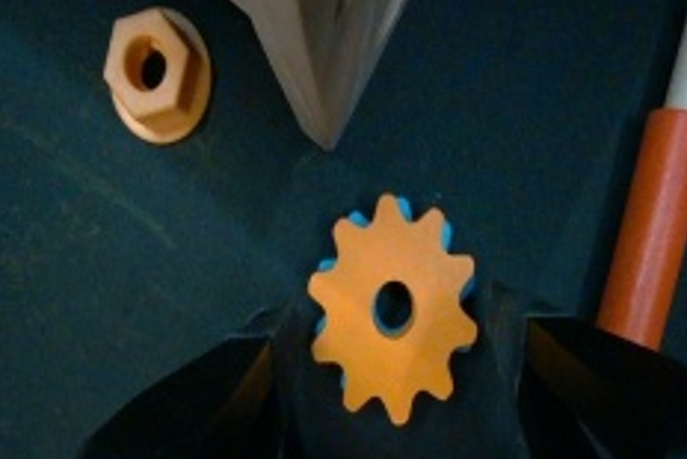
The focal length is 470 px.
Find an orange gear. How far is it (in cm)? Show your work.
Position in the image: (392, 362)
Opposite edges: (328, 313), (461, 307)
Apparent span = sqrt((461 - 328)^2 + (313 - 307)^2) = 133 px
Real span: about 4.1 cm
Distance = focal length * real span / apparent span = 470 * 4.1 / 133 = 14.5 cm
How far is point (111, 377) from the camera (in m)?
0.158
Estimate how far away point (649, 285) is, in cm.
14.6
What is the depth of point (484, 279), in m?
0.160
